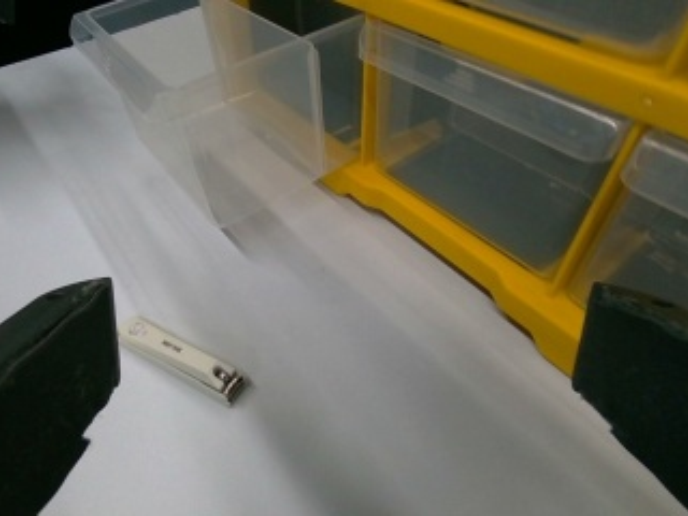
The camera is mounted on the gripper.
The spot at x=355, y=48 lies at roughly 22.2 cm from the camera.
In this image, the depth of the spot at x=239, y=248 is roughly 25.9 cm.
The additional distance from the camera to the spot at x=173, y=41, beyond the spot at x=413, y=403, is 7.1 cm.
